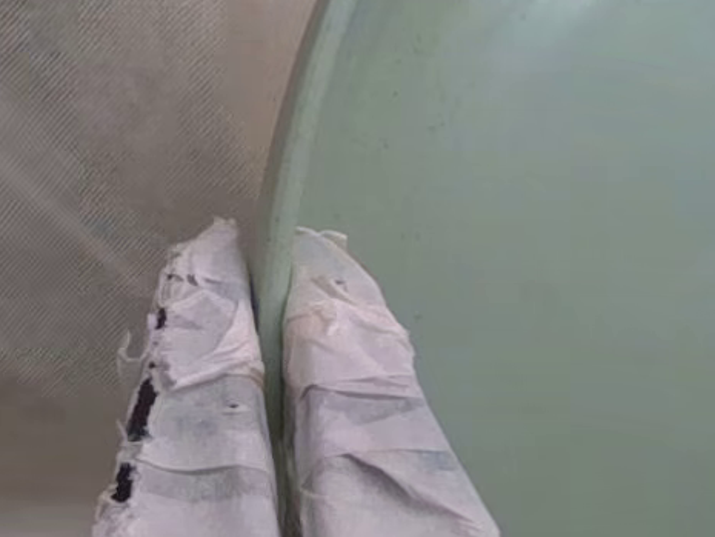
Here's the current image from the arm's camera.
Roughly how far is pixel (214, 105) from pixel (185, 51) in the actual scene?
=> I'd say 1.0 centimetres.
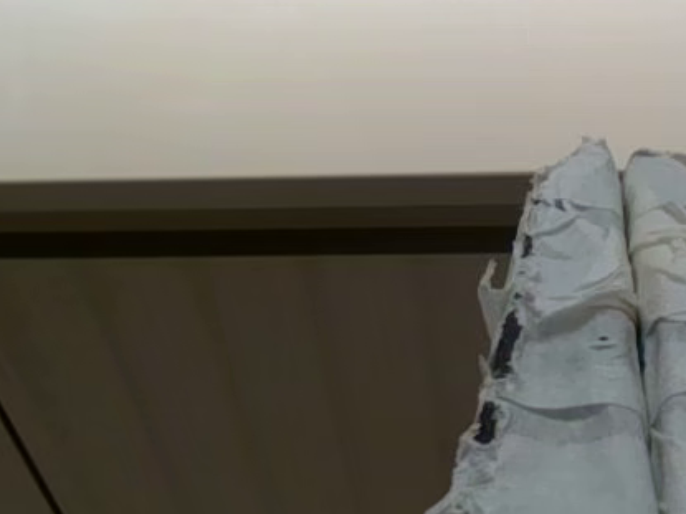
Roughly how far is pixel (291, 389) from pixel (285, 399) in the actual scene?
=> I'd say 0.8 centimetres.
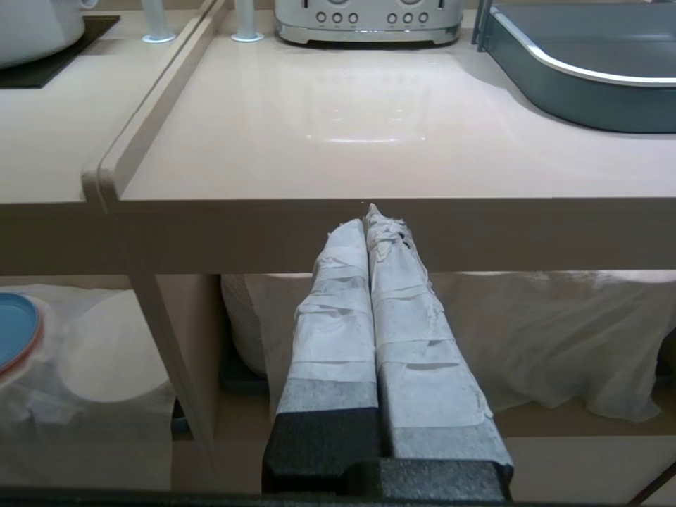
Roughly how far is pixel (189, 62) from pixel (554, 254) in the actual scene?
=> I'd say 52.8 centimetres.
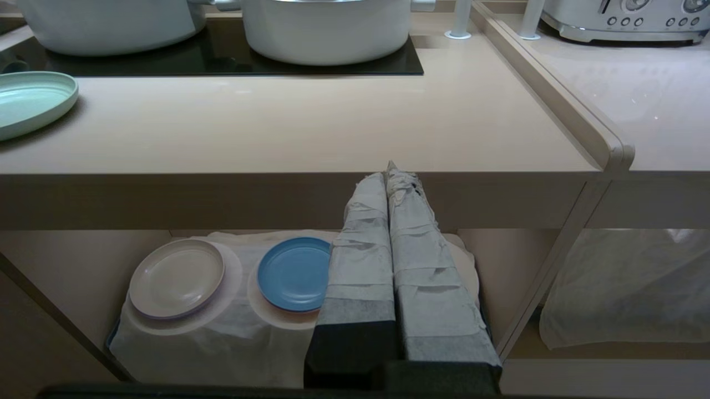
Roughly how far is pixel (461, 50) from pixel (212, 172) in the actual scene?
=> I'd say 52.4 centimetres.
